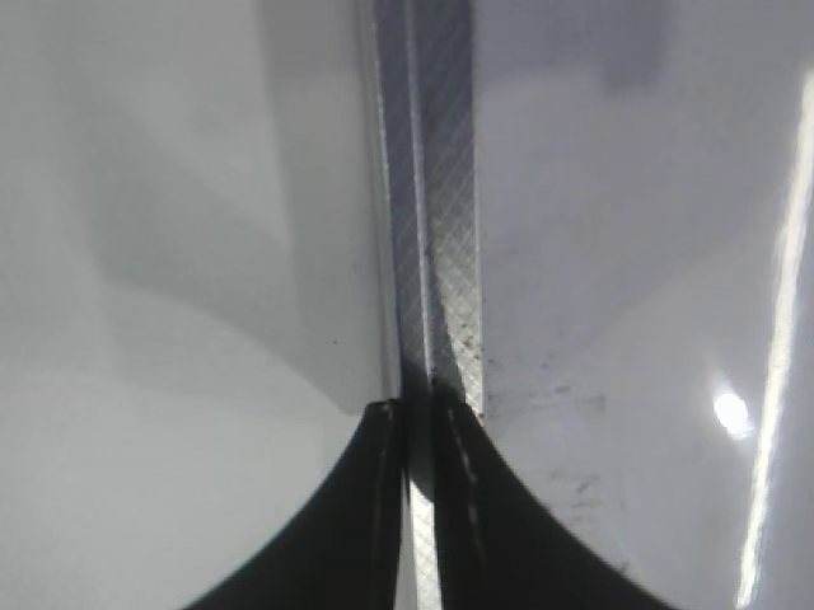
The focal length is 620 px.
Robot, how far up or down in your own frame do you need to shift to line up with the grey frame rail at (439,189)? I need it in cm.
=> Up: 5.3 cm.
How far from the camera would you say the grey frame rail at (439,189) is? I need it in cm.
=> Around 10.6 cm.
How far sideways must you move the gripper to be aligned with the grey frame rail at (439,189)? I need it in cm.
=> Right: 0.3 cm.
